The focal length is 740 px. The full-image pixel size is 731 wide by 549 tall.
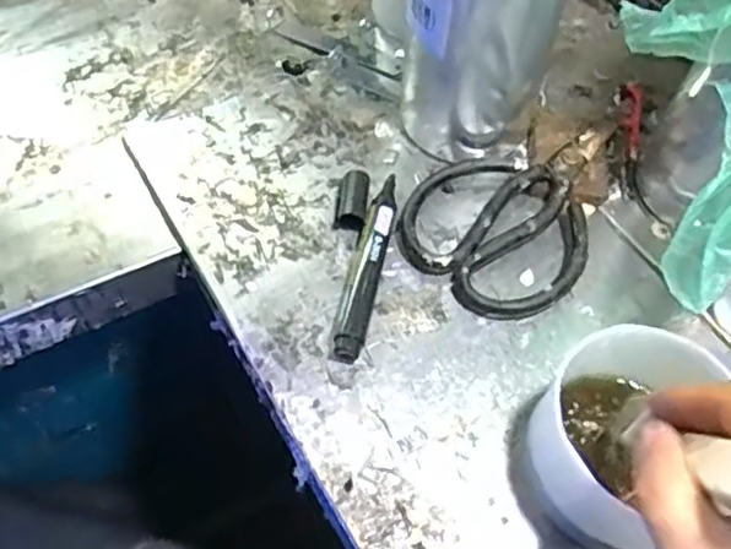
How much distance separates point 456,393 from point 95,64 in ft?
1.122

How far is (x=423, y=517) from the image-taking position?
1.141ft

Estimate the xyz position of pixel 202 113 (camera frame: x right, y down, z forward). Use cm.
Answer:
(-10.7, -10.6, 48.7)

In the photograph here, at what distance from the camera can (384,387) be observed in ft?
1.256

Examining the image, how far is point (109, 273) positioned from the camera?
41.9cm

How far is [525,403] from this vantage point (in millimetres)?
384

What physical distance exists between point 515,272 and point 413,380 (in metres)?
0.096

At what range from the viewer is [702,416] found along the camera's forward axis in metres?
0.243

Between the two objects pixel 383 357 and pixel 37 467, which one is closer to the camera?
pixel 383 357

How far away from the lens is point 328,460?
35.8 cm

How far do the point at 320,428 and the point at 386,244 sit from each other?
0.379ft

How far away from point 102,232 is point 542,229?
260mm

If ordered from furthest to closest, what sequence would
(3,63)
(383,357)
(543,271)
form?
1. (3,63)
2. (543,271)
3. (383,357)

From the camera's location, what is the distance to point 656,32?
14.59 inches

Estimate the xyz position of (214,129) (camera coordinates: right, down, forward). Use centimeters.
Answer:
(-9.8, -9.4, 47.7)

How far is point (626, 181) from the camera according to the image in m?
0.481

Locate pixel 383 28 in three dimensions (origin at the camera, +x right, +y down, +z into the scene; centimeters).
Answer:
(1.3, -18.1, 54.5)

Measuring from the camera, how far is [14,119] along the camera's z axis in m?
0.477

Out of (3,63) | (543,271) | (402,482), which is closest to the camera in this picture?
(402,482)

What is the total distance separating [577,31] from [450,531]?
16.28 inches

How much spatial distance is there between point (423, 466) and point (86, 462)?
0.354m

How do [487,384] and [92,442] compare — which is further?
[92,442]

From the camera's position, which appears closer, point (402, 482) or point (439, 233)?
point (402, 482)
